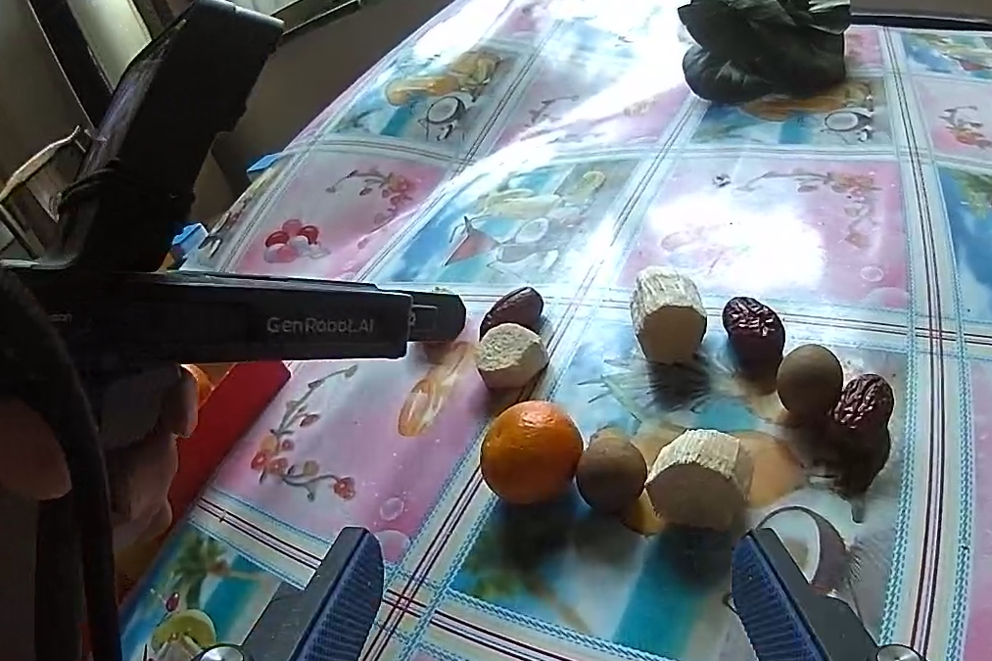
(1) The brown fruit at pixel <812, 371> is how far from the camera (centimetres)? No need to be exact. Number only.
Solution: 17
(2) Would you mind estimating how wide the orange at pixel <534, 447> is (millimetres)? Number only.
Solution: 32
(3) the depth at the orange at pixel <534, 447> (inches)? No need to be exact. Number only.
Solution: 7
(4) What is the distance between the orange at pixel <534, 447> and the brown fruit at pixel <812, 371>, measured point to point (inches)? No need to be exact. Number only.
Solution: 4
